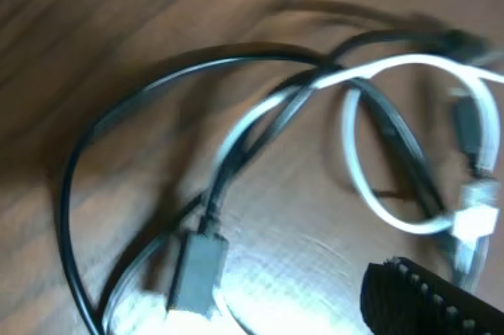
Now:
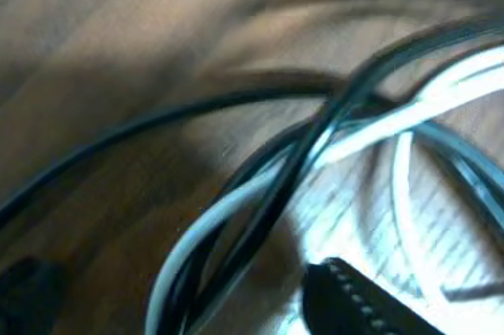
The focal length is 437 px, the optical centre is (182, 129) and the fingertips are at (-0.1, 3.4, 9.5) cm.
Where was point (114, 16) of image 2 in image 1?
out of view
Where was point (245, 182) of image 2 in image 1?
[269, 100]
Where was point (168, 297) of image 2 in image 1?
[232, 148]
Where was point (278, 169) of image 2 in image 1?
[290, 92]
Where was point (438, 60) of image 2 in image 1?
[375, 55]
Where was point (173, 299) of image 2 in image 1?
[233, 150]
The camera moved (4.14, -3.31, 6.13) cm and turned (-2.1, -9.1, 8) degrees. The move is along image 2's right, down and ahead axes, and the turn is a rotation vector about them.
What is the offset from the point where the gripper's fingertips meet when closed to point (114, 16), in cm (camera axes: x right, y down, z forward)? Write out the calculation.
In image 1: out of view, so can't triangulate
Depth by eye ≈ 9.9 cm
Right of the camera = (x - centre x) × depth / focal length = (114 - 182) × 9.9 / 437 = -1.5 cm
Down from the camera = (y - centre y) × depth / focal length = (16 - 129) × 9.9 / 437 = -2.6 cm
Offset = (right, down, depth) - fingertips = (-1.5, -2.6, 9.9) - (-0.1, 3.4, 9.5) = (-1.4, -6.0, 0.4) cm
Between the fingers? no
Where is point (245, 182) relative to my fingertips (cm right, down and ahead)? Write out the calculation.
In image 1: (269, 100)
Lens distortion: small
Without the rotation = (269, 100) rotated by (2.1, 9.1, -8) degrees = (338, 65)
Shift in y = 65 - 182 = -117 px
Pixels from centre = 65 - 129 = -64 px
Depth = (focal length × move down - pixels from centre × move ahead) / shift = (437 × (-3.31) - (-64) × 6.13) / (-117) = (-1446.47 - (-392.32)) / (-117) = -1054.15 / (-117) = 9.0 cm
Right of the camera = (x - centre x) × depth / focal length = (245 - 182) × 9.0 / 437 = 1.3 cm
Down from the camera = (y - centre y) × depth / focal length = (182 - 129) × 9.0 / 437 = 1.1 cm
Offset = (right, down, depth) - fingertips = (1.3, 1.1, 9.0) - (-0.1, 3.4, 9.5) = (1.4, -2.3, -0.5) cm
Between the fingers? no
